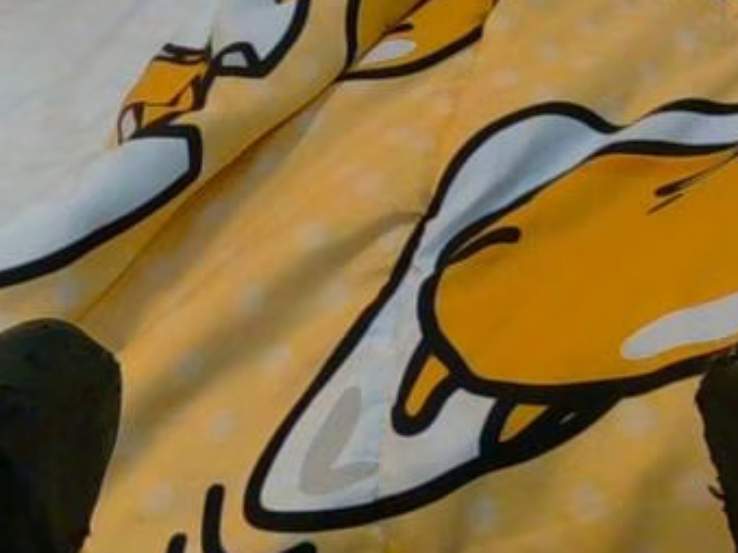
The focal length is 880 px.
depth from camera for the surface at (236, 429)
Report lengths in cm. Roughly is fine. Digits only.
28

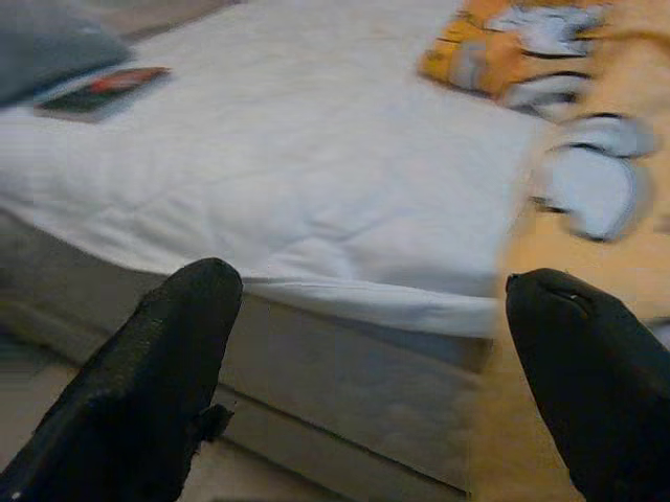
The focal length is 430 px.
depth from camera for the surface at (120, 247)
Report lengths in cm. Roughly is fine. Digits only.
52

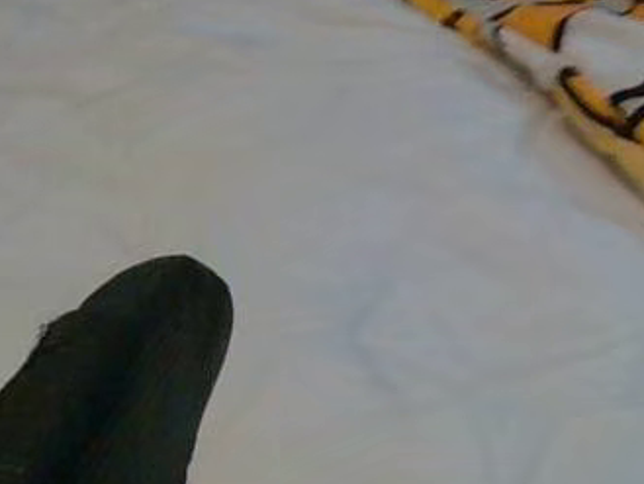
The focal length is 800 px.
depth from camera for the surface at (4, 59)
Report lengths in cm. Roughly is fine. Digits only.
61

